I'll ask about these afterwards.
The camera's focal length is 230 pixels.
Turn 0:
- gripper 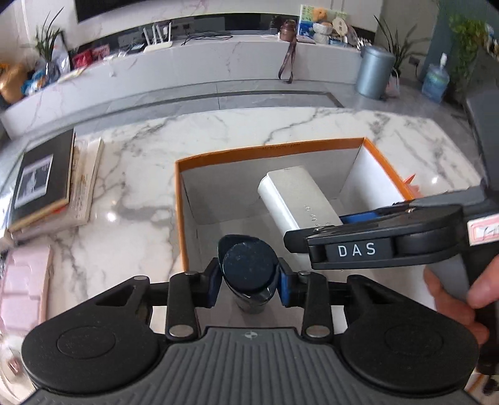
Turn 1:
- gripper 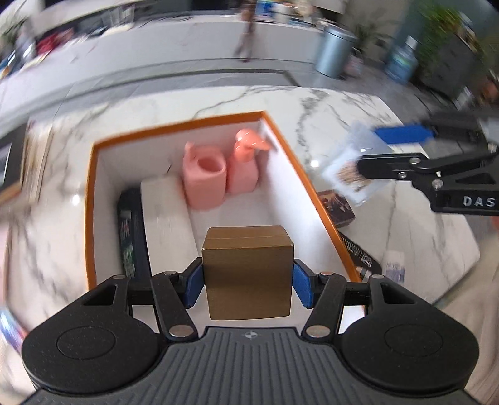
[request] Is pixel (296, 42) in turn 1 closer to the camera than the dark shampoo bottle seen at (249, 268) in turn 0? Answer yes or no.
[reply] no
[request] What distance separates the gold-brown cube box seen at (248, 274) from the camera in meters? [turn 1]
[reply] approximately 0.126 meters
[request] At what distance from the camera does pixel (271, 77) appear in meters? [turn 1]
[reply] approximately 1.342 meters
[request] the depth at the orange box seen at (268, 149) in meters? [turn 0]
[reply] approximately 0.221 meters
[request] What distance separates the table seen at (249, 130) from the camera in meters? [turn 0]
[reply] approximately 0.421 meters
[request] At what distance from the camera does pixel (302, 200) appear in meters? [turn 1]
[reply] approximately 0.230 meters
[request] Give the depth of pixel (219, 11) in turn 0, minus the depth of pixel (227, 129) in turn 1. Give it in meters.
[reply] 0.928 meters
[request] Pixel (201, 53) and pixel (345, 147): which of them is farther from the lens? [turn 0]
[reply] pixel (201, 53)
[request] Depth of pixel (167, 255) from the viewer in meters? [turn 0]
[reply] approximately 0.268 meters
